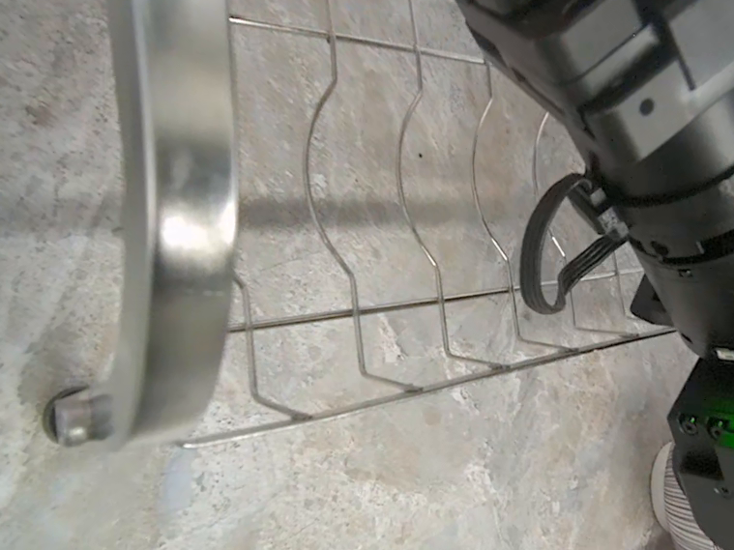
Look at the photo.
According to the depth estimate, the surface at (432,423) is two hundred eighty-two millimetres from the camera.
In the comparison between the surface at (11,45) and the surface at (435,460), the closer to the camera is the surface at (11,45).
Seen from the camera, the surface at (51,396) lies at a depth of two hundred twenty millimetres.
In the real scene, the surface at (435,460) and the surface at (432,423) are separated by fifteen millimetres, point to point.
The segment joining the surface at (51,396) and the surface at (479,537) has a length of one hundred seventy-two millimetres.
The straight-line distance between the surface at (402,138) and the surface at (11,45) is one hundred thirty-seven millimetres.
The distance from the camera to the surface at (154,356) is one hundred one millimetres.
